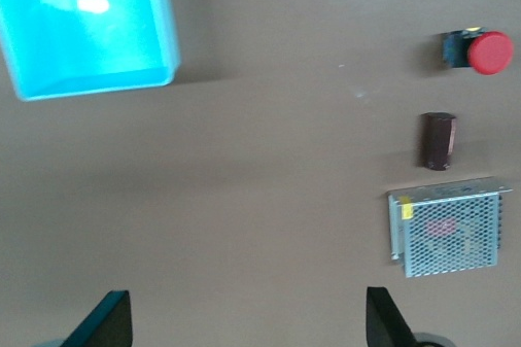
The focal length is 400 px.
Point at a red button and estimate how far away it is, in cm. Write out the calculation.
Pixel: (491, 49)
Opposite edges: (474, 69), (507, 36)
Size in the image = √((507 - 474)² + (69 - 36)²) = 47 px
Real size ≈ 3.9 cm
Distance from the camera = focal length · real size / size in the image = 400 · 3.9 / 47 = 33.2 cm
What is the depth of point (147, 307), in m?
0.535
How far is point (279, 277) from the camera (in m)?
0.523
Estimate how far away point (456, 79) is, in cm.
44.6
